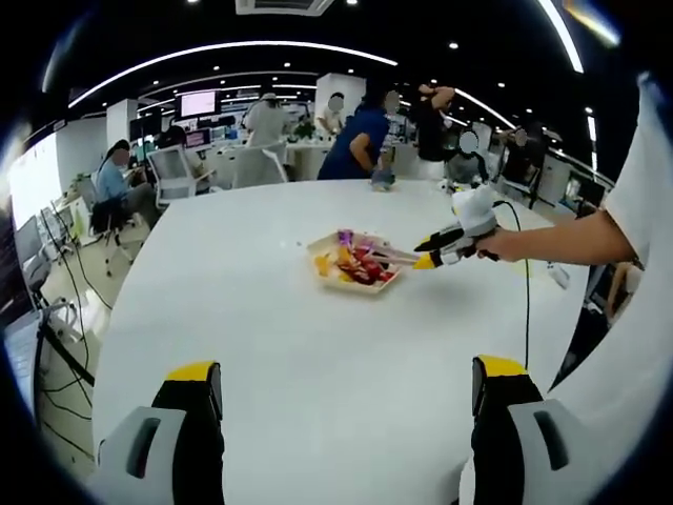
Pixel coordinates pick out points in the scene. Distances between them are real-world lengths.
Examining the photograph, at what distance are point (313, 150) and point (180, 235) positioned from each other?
2.45m

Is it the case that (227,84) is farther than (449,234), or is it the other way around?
(227,84)

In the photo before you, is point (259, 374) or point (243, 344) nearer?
point (259, 374)

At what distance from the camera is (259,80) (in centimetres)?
430.2

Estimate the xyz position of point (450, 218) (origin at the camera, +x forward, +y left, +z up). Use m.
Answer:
(0.815, -0.436, 0.162)

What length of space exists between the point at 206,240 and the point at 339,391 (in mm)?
523

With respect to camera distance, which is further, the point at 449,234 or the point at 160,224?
the point at 160,224

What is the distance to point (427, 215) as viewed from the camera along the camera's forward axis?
80.9 cm

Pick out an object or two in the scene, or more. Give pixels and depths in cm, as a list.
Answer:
- tray (363,284): 42.8 cm

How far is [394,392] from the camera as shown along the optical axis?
25.7cm

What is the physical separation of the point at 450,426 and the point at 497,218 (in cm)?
107.3

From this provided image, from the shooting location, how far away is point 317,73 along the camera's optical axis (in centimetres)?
421.7

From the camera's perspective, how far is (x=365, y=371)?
0.28 meters

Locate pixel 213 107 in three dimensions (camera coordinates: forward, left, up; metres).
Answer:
(1.882, 1.539, 1.804)

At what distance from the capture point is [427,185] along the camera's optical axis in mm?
1262

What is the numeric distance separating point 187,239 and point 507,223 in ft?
4.39

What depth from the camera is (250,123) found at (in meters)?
1.75

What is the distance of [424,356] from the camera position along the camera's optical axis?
30.9 cm
